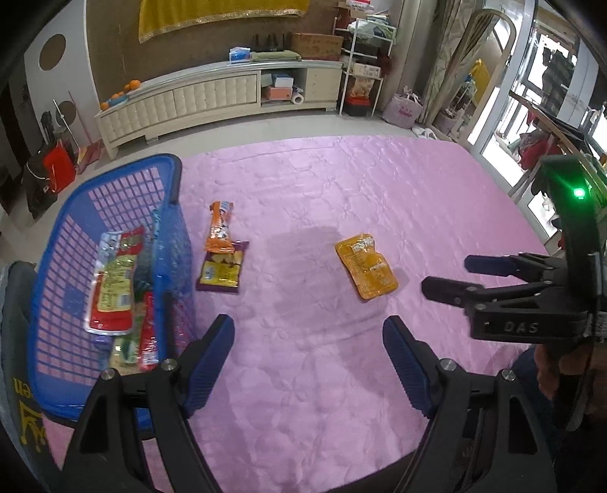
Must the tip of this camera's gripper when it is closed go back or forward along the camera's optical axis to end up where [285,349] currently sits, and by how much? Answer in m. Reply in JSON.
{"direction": "forward", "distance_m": 0.104}

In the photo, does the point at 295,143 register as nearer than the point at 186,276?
No

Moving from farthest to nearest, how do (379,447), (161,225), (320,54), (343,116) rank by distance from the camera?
(343,116), (320,54), (379,447), (161,225)

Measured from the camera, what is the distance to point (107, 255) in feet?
0.73

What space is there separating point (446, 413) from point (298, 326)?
21.1cm

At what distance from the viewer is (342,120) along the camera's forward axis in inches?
58.74

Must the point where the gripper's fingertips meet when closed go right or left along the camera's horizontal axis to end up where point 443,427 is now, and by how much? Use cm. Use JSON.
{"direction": "right", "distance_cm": 3.8}

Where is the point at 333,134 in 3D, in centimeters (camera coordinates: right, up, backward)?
(17.2, 76.6, -134.8)

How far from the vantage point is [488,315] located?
87mm

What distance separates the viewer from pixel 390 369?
0.751ft

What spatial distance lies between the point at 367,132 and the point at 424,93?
76.5cm

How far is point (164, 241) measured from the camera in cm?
15.0

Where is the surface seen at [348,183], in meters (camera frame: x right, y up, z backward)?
(0.073, 0.124, -0.391)

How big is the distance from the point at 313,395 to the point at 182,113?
1624mm

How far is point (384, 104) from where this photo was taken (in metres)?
1.51

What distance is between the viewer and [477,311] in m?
0.09

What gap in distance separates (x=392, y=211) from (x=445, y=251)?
0.371 feet

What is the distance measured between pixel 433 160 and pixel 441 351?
0.47m

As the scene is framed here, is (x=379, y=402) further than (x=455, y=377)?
Yes

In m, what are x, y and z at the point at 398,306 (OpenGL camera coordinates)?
(0.115, -0.066, -0.272)

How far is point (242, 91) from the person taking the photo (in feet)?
3.91

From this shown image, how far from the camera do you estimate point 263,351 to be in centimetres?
23.0

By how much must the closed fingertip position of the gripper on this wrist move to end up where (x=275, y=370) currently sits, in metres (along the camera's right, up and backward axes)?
(-0.032, -0.087, -0.090)

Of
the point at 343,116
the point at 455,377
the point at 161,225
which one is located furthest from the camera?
the point at 343,116

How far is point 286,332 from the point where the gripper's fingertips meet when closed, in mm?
127

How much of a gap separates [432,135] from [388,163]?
62.12 inches

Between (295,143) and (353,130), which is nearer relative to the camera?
(295,143)
